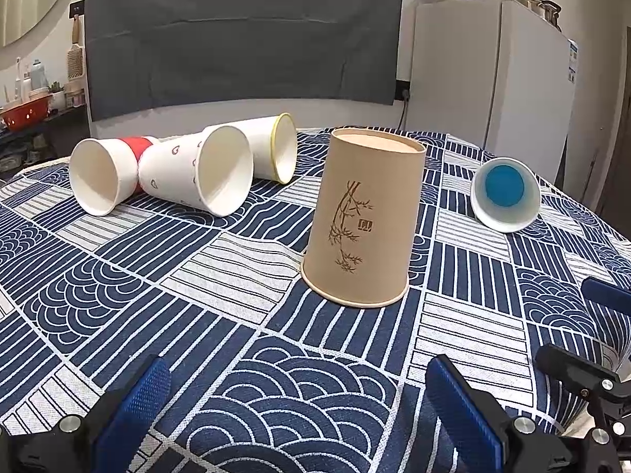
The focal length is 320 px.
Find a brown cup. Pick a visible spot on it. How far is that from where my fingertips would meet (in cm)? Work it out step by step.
Where the fingertips would meet: pixel (295, 352), depth ≈ 13.1 cm
Brown cup: pixel (361, 240), depth ≈ 15.7 cm
Forward = object depth - fingertip depth = 15.7 - 13.1 = 2.6 cm
Right of the fingertips ≈ 3.3 cm
Down from the fingertips ≈ -4.9 cm
Distance = √(forward² + right² + down²) = √(2.6² + 3.3² + (-4.9)²) = 6.5 cm
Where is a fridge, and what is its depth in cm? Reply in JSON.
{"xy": [493, 73], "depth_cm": 68.5}
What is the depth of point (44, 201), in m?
0.290
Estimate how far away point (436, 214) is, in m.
0.288
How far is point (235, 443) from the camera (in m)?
0.107
